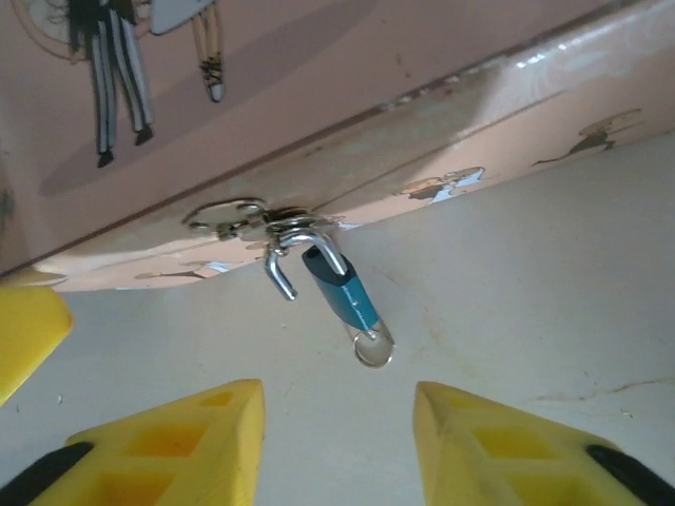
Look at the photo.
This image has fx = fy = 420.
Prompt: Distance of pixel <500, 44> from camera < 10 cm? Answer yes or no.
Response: yes

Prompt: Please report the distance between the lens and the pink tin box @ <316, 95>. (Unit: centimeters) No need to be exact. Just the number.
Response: 8

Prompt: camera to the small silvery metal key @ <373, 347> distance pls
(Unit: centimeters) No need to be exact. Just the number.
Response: 16

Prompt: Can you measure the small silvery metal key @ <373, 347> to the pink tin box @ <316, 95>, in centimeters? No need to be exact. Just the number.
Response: 11

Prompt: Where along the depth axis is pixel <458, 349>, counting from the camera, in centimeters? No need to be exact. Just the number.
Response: 15

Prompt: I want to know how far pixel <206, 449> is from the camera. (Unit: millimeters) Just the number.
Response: 63

